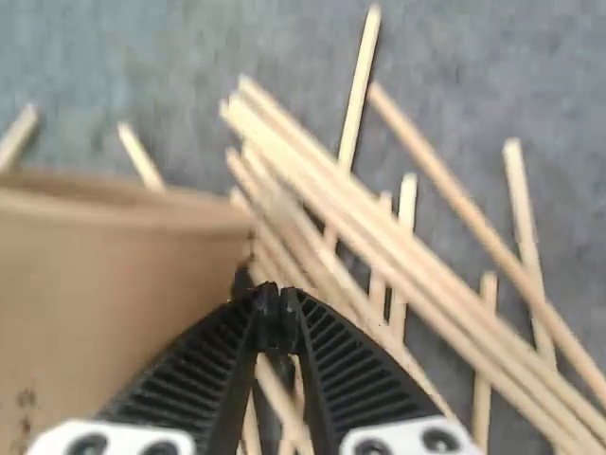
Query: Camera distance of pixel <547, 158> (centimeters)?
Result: 16.7 cm
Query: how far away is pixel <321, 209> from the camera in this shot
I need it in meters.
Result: 0.159 m
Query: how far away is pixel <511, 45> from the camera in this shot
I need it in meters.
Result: 0.172 m
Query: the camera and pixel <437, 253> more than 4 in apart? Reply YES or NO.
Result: YES
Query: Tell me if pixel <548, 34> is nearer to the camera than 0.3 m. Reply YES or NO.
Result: YES
